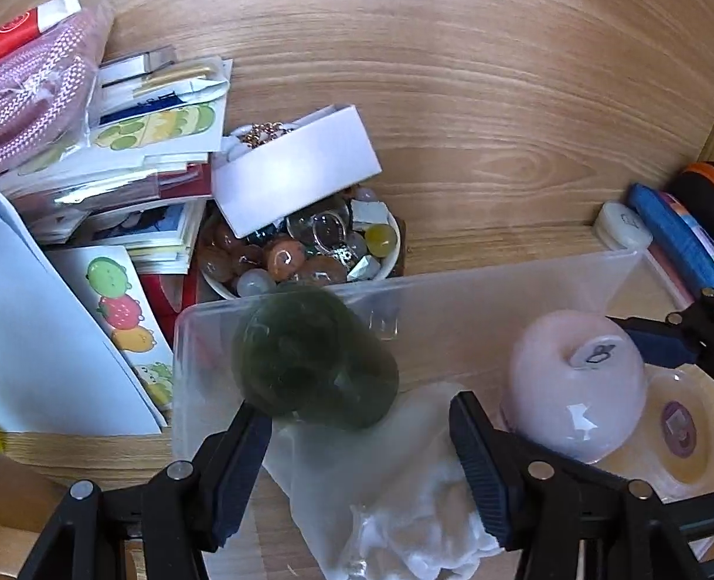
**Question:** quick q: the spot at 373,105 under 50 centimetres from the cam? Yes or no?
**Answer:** Yes.

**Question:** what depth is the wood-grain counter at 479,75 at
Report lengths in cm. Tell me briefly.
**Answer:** The estimated depth of the wood-grain counter at 479,75 from the camera is 19.3 centimetres.

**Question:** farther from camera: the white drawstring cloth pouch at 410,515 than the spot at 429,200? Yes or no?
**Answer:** No.

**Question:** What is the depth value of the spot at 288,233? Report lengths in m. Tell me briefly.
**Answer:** The range from the camera to the spot at 288,233 is 0.168 metres.

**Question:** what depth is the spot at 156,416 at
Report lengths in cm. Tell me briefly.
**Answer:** The spot at 156,416 lies at roughly 15.7 centimetres from the camera.

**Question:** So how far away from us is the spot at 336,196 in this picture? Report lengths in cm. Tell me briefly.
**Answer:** The range from the camera to the spot at 336,196 is 18.6 centimetres.

